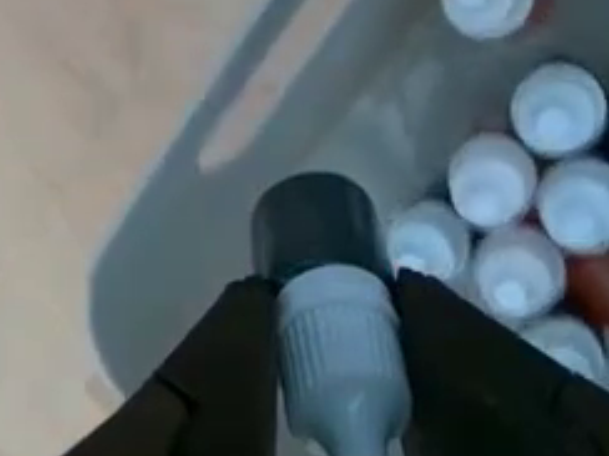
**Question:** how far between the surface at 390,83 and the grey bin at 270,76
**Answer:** 33 mm

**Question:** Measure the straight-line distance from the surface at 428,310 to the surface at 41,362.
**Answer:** 207 mm

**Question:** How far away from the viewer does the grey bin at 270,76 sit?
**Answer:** 216 mm

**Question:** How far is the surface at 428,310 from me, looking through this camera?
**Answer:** 95 mm

